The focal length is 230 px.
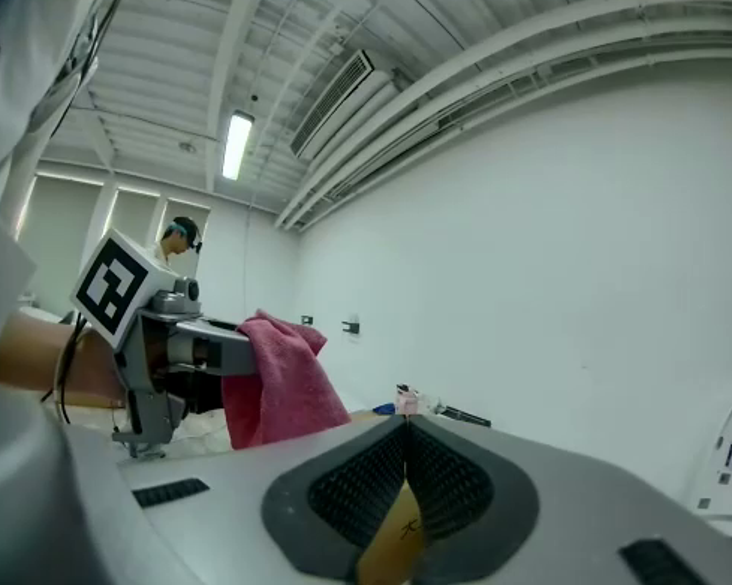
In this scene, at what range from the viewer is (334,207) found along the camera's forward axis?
297.0cm

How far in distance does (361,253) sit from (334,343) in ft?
3.252

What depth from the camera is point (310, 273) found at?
341.4cm

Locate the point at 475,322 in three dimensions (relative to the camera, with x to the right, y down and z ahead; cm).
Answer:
(58.7, 16.0, 111.4)

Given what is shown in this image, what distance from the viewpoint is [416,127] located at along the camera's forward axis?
1.533m

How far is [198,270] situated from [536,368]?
432.1cm

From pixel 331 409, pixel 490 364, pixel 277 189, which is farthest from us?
pixel 277 189

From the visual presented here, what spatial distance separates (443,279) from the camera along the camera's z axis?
1.348 meters

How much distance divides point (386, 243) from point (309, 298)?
5.765 ft

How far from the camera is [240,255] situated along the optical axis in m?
3.694

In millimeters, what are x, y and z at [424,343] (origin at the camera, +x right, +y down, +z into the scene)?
(371, 328, 1386)

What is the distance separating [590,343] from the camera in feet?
2.055

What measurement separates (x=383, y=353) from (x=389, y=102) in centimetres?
183.9

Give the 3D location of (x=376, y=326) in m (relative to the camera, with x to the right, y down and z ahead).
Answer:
(0.083, 0.283, 1.837)

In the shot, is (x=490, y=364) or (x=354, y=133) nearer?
(x=490, y=364)

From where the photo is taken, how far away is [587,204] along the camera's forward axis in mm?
699

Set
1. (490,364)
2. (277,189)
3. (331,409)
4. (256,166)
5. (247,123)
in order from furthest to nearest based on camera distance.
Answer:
(277,189), (256,166), (247,123), (490,364), (331,409)

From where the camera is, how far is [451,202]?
4.609 ft

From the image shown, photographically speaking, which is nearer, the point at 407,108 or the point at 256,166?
the point at 407,108

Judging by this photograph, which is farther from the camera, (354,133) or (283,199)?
(283,199)

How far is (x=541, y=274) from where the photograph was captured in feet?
2.825

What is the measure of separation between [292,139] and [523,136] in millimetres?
2111

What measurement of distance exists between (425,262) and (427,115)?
1036mm
